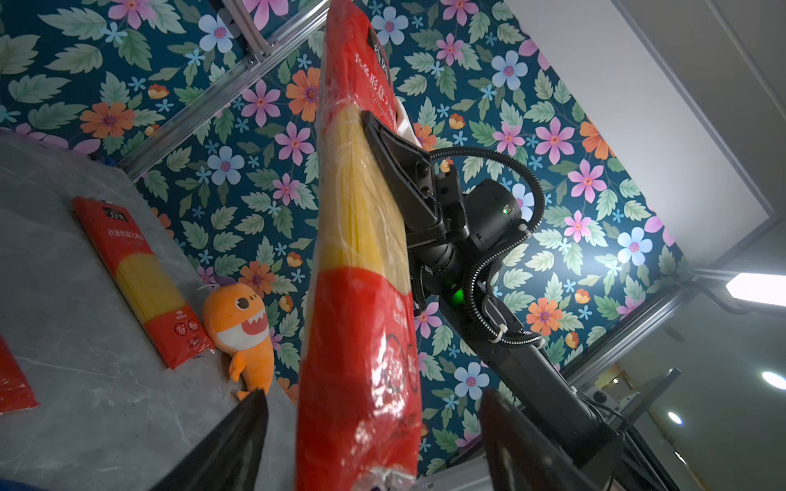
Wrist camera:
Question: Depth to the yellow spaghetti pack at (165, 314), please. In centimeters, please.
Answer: 42.3 cm

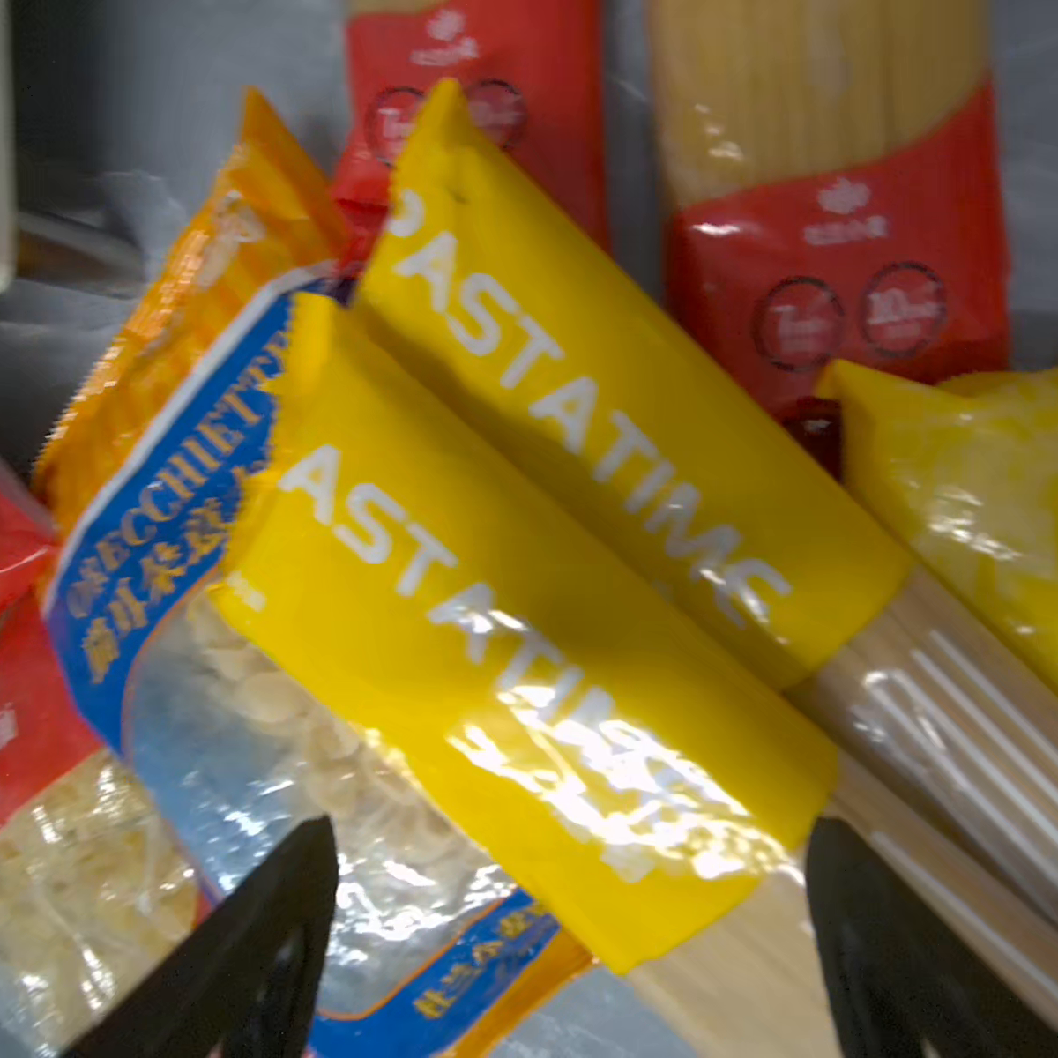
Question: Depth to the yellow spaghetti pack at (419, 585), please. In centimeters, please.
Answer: 13.4 cm

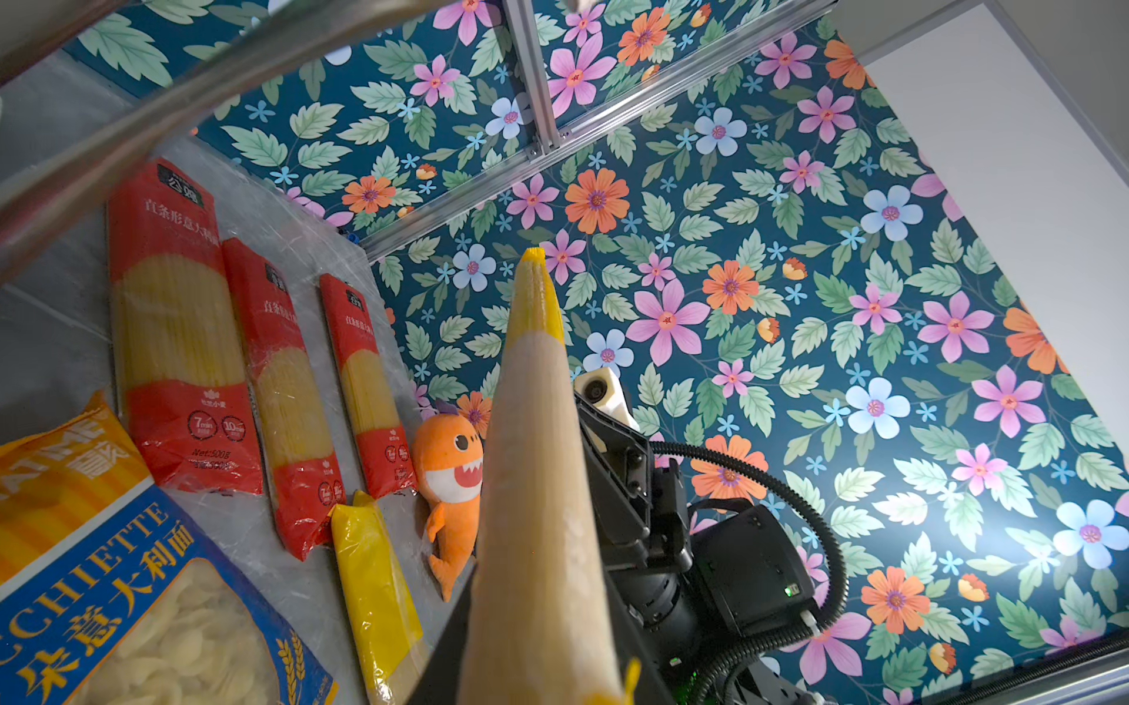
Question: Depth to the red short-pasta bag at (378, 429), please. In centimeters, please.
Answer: 49.7 cm

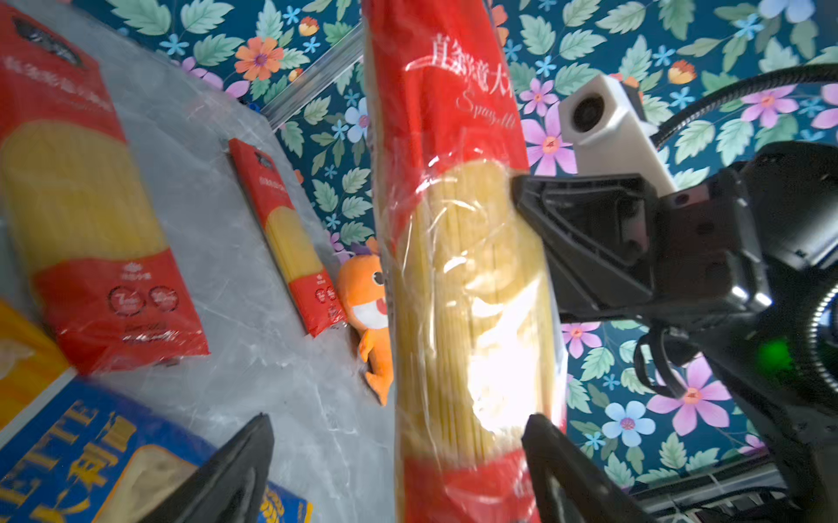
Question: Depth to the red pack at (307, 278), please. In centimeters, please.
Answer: 41.0 cm

